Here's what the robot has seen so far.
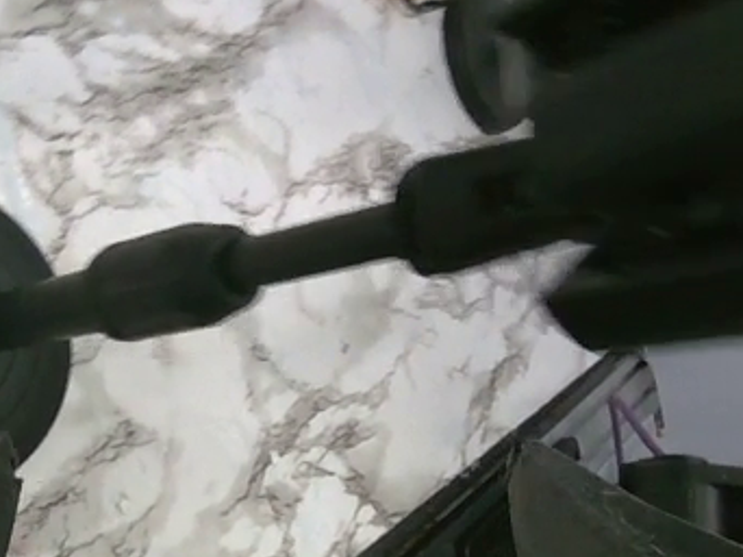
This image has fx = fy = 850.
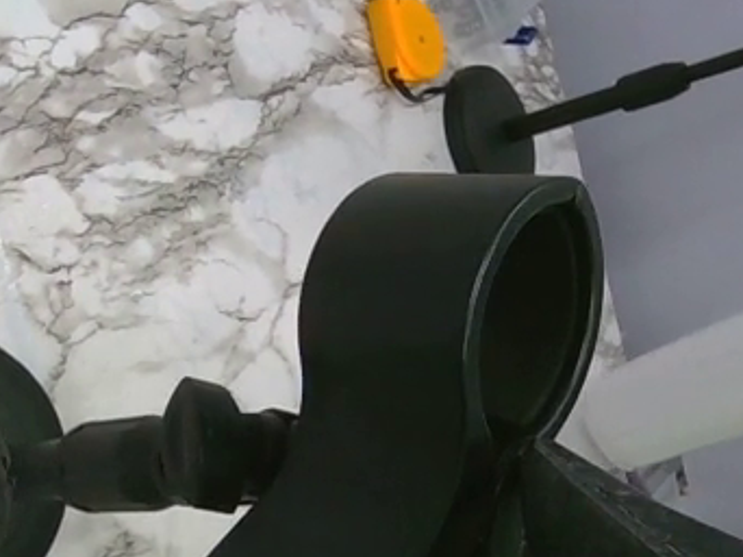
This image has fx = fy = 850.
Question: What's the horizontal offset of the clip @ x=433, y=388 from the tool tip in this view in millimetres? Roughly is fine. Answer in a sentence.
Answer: The side-to-side move that centers the gripper on the clip @ x=433, y=388 is 29 millimeters right.

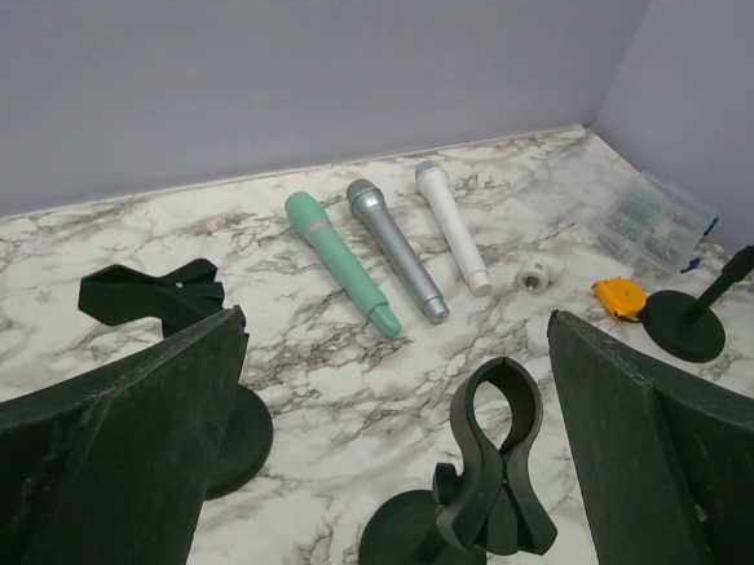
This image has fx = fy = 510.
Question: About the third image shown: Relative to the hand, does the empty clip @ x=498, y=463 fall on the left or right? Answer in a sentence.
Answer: Compared with the jaws, the empty clip @ x=498, y=463 is off to the right.

